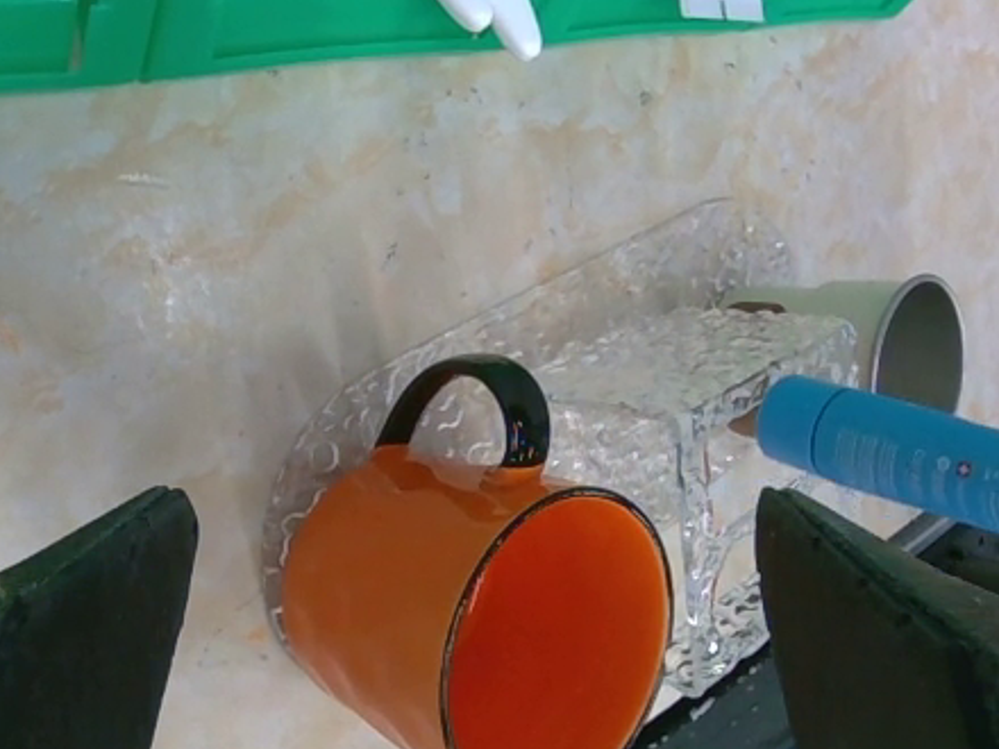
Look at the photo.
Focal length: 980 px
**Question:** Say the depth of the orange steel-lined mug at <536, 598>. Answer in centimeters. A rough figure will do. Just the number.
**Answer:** 30

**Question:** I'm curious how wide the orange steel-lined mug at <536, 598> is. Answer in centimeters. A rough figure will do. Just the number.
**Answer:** 11

